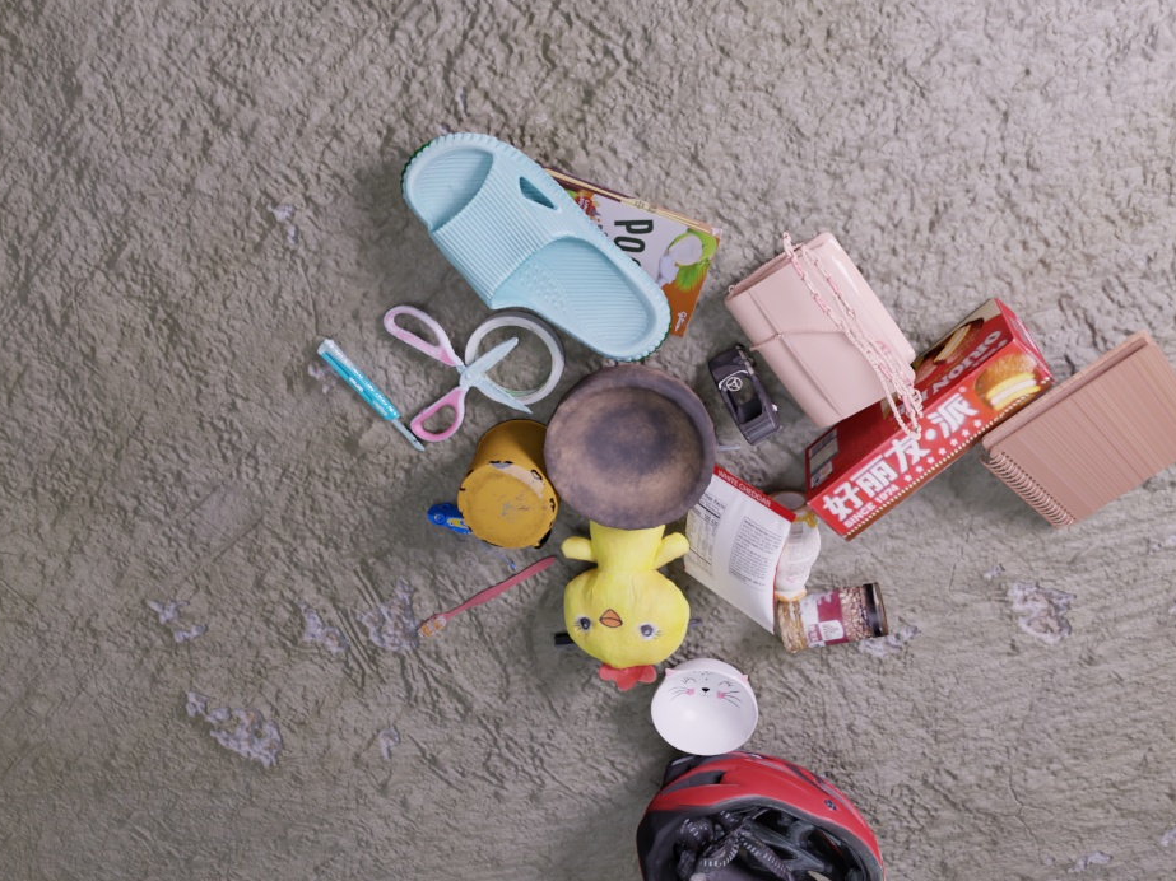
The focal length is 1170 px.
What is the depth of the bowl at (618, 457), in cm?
111.2
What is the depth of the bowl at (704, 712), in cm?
126.7
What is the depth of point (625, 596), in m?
1.150
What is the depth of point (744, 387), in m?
1.081
